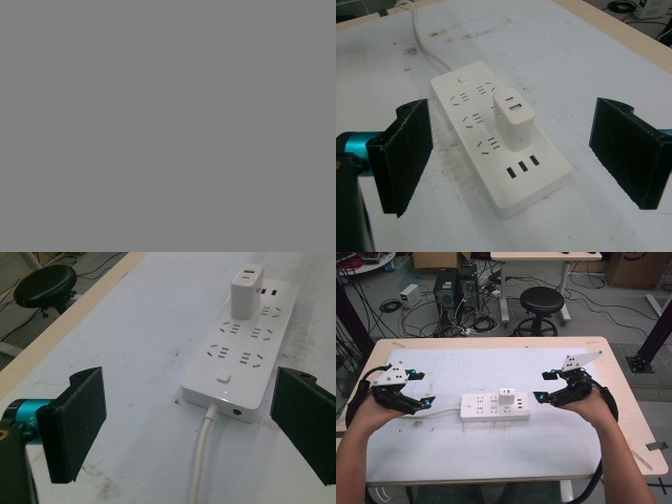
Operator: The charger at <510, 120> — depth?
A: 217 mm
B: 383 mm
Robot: A
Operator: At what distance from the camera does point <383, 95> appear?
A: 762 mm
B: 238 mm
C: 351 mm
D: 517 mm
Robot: C
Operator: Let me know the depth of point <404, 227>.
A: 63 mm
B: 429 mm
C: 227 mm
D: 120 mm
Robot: C
